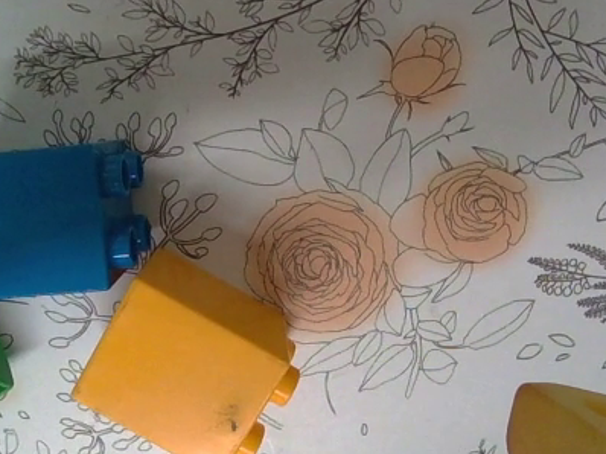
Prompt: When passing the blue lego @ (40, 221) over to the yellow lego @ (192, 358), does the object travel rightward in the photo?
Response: Yes

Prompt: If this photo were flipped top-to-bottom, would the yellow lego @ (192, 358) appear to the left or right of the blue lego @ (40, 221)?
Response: Right

